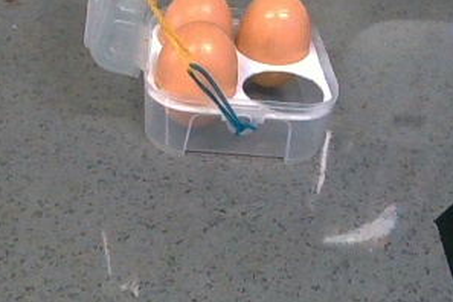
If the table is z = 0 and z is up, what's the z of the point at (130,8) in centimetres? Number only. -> 7.9
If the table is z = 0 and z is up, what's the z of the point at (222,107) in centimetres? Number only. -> 3.6
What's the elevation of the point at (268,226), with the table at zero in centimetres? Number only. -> 0.0
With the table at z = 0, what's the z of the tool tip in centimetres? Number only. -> 12.7
